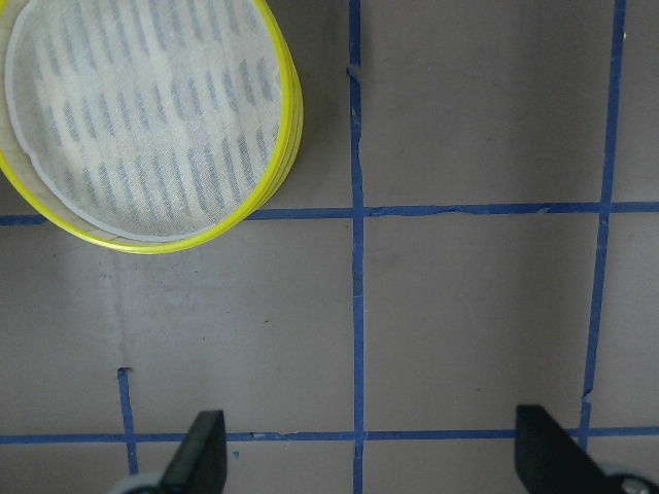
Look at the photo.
Prompt: Need the farther of the surface at (x=130, y=128) and the surface at (x=529, y=18) from the camera.
Response: The surface at (x=529, y=18).

Prompt: Need the farther of the surface at (x=223, y=329) and the surface at (x=281, y=70) from the camera.
Response: The surface at (x=223, y=329).

Prompt: Need the farther of the surface at (x=31, y=270) and the surface at (x=28, y=60) from the camera.
Response: The surface at (x=31, y=270).

Prompt: depth from camera for the surface at (x=607, y=118)
[centimetres] No need to be exact.
Response: About 44 centimeters.

Prompt: Could you work out the distance between the surface at (x=28, y=60) and the surface at (x=529, y=18)? [centimetres] No need to be exact.
Response: About 41 centimeters.

